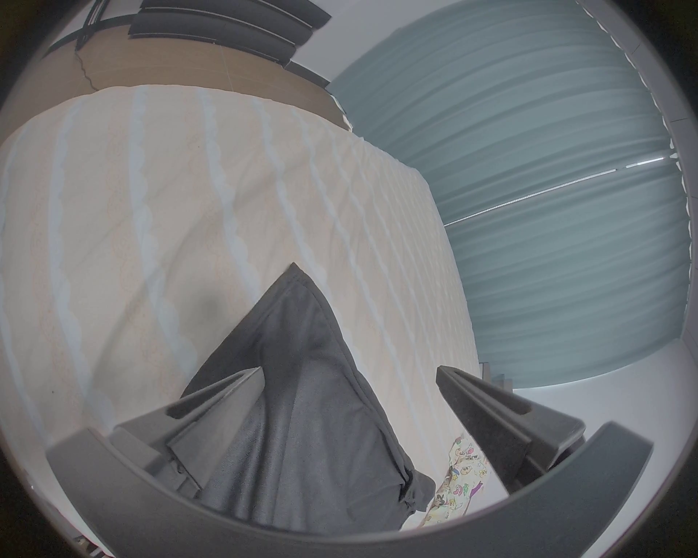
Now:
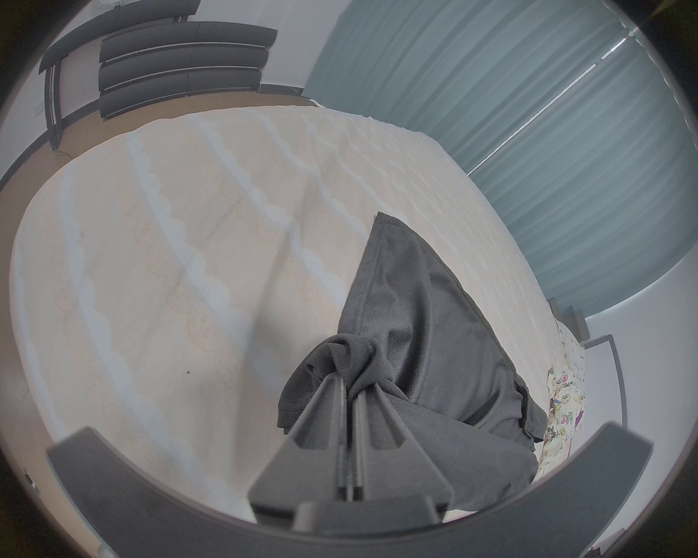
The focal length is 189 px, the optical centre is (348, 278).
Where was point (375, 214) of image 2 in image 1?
[287, 265]
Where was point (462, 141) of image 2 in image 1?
[454, 192]
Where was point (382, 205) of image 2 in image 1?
[303, 253]
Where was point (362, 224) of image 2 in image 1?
[259, 277]
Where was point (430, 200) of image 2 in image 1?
[379, 252]
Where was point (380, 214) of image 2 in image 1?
[292, 266]
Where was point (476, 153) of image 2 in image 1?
[461, 208]
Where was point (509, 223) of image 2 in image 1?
[468, 283]
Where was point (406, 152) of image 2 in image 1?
[381, 189]
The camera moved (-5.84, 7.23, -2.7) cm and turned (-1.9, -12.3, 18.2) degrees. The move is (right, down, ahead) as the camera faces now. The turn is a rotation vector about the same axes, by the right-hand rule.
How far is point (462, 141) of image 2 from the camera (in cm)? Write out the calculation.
Match in image 1: (454, 192)
Lens distortion: too large to triangulate
Depth by eye ≈ 99.8 cm
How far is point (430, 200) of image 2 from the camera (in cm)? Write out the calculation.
Match in image 1: (379, 252)
Lens distortion: too large to triangulate
Depth by eye ≈ 34.3 cm
